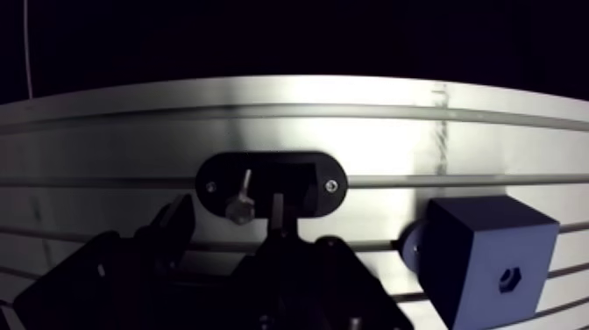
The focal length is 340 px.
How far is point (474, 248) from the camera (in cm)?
17.0
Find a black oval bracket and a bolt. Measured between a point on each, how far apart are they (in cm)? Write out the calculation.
Black oval bracket: pixel (303, 175), depth ≈ 21.7 cm
Bolt: pixel (332, 183), depth ≈ 22.5 cm
Gap across the image ≈ 2.0 cm
Depth gap = 22.5 - 21.7 = 0.8 cm
Total distance = √(gap across the image² + depth gap²) = √(2.0² + 0.8²) = 2.2 cm
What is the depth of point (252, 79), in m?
0.22
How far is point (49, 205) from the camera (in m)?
0.24
